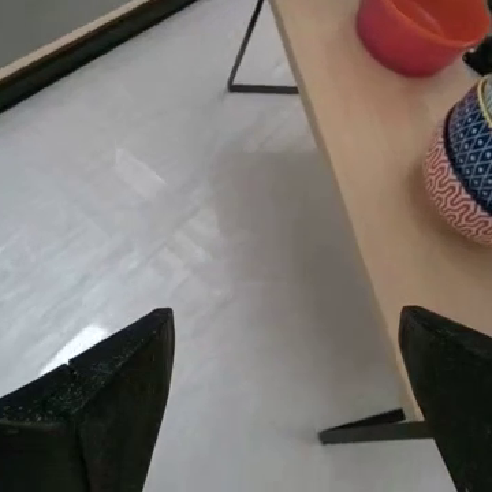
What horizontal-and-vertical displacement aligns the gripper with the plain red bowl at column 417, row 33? Right by 0.127 metres and up by 0.100 metres.
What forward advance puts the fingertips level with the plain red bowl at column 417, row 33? 0.300 metres.
